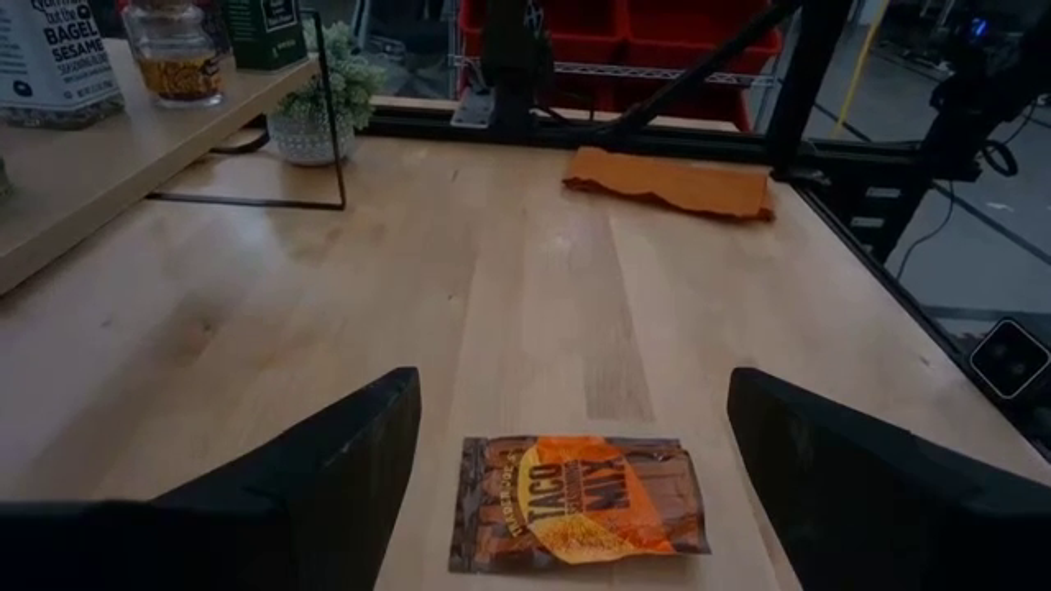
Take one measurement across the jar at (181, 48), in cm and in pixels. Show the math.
Physical size ≈ 4.3 cm
Edge pixels: (139, 65), (211, 38)
Size in pixels = √((211 - 139)² + (65 - 38)²) = 77 px
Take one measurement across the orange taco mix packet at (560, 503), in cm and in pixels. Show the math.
Physical size ≈ 12.3 cm
Edge pixels: (457, 503), (700, 503)
Size in pixels = 700 - 457 = 243 px
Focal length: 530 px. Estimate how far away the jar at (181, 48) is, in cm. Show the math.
Depth = focal length × physical size / size in pixels = 530 × 4.3 / 77 = 29.6 cm
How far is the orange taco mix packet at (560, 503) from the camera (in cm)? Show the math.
Depth = focal length × physical size / size in pixels = 530 × 12.3 / 243 = 26.8 cm
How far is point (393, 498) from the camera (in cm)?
9.1
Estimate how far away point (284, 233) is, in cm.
48.9
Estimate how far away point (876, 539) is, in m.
0.07
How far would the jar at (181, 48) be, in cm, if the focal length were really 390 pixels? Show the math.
Depth = focal length × physical size / size in pixels = 390 × 4.3 / 77 = 21.8 cm
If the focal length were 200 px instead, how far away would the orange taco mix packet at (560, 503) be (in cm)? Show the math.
Depth = focal length × physical size / size in pixels = 200 × 12.3 / 243 = 10.1 cm
